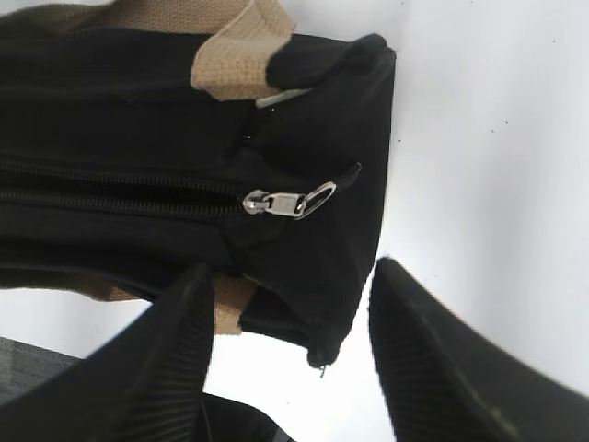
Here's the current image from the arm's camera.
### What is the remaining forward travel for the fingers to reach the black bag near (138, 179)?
about 45 millimetres

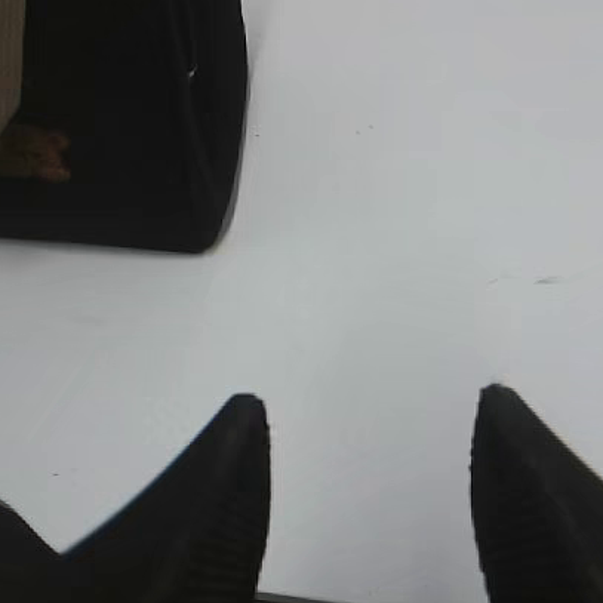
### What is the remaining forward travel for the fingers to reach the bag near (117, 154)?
about 227 millimetres

